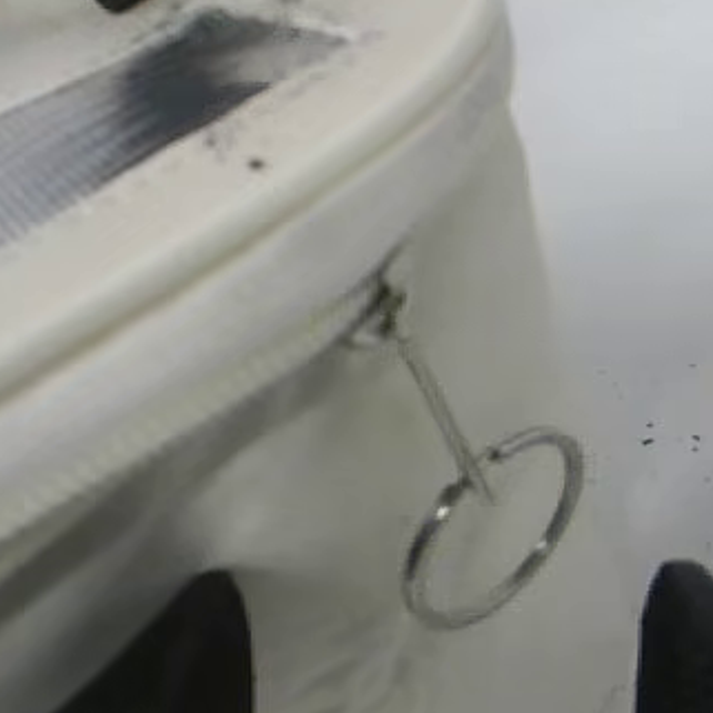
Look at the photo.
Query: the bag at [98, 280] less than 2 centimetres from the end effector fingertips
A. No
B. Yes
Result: A
